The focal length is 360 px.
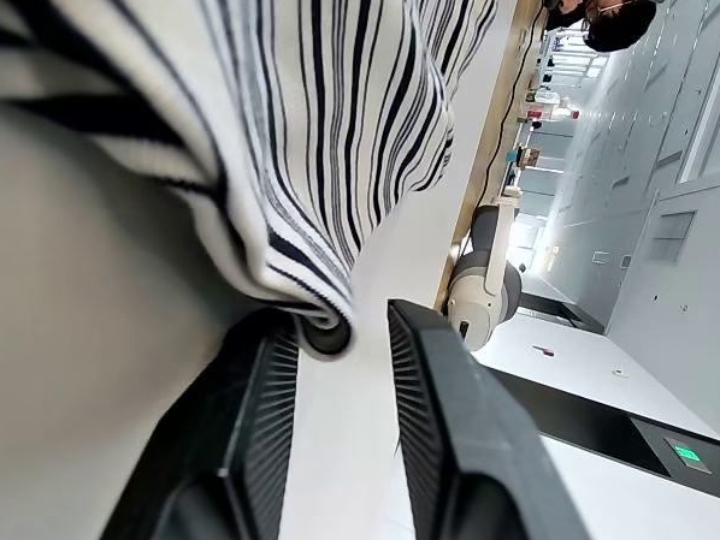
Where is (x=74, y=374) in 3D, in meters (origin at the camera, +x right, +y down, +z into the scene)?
(-0.049, 0.018, 0.060)

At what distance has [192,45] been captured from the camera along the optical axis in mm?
57

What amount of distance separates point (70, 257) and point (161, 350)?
0.083 feet

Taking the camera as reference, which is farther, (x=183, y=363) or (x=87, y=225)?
(x=183, y=363)

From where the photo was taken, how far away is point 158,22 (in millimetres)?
51

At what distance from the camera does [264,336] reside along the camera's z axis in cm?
7.9

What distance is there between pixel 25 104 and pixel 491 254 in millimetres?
592

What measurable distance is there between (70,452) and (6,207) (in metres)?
0.04

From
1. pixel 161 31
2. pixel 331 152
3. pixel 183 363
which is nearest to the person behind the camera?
pixel 161 31

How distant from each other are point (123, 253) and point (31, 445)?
0.03 metres

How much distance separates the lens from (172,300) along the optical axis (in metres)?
0.07

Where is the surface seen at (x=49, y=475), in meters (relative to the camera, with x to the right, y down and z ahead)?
(-0.054, 0.036, 0.059)

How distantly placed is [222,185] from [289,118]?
1.18 inches

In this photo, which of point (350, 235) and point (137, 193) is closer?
point (137, 193)

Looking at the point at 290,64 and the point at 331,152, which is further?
the point at 331,152

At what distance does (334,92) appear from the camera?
97mm

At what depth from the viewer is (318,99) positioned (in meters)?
0.09

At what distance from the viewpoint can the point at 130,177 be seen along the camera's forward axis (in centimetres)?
6.1

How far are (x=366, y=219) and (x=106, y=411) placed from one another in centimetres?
10.1

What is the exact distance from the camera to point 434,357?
6.8cm

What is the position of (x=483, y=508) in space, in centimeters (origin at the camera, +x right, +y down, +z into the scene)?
(1.8, 3.5, 5.2)

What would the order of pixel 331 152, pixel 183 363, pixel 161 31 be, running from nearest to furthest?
pixel 161 31 < pixel 183 363 < pixel 331 152

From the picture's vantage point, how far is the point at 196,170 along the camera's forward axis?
6.1cm
